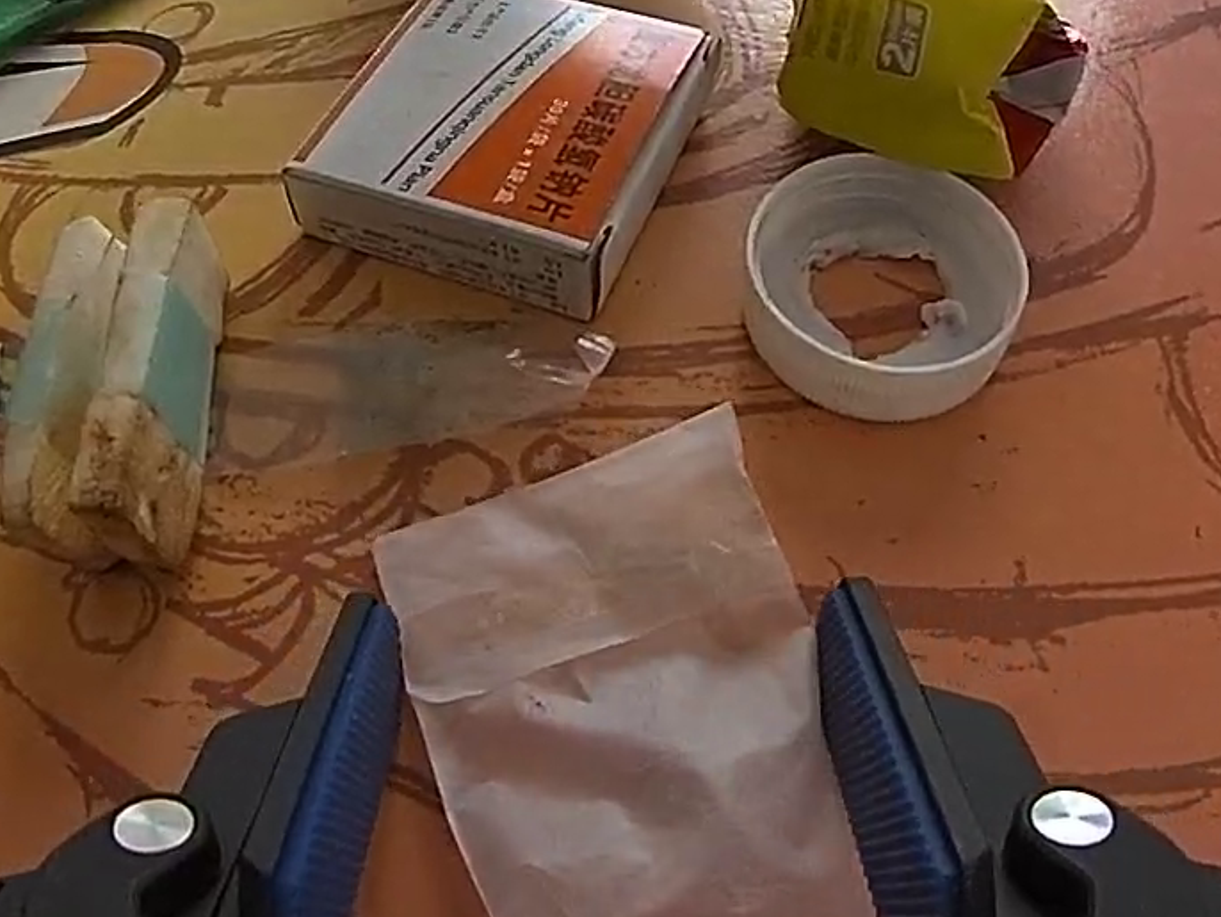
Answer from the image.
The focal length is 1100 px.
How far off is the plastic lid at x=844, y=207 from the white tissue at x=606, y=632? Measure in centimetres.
7.4 centimetres
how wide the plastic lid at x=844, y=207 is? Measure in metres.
0.040 metres
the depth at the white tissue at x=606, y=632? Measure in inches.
4.8 inches
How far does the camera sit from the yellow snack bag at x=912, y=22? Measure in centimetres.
15.1 centimetres
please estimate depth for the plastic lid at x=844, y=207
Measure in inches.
6.3 inches
